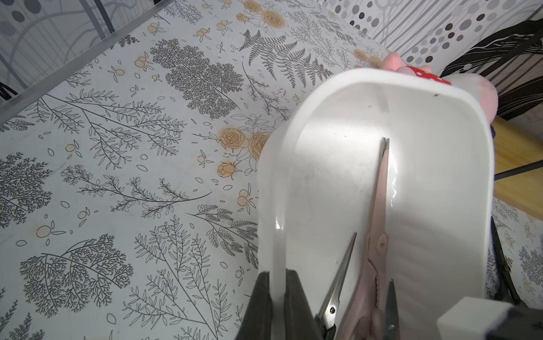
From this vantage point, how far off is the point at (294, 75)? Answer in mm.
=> 290 mm
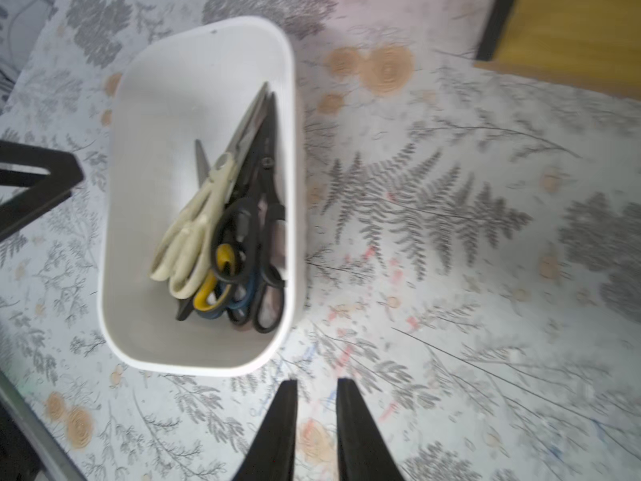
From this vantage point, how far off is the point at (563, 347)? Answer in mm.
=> 186 mm
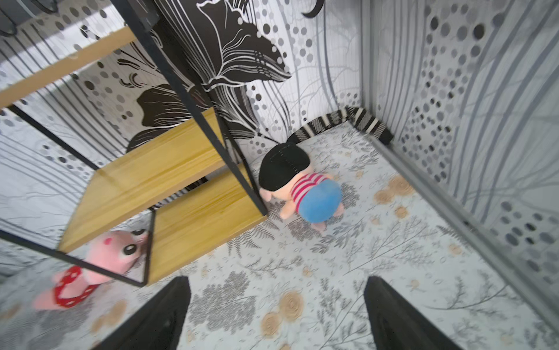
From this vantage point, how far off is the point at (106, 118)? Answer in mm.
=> 436 mm
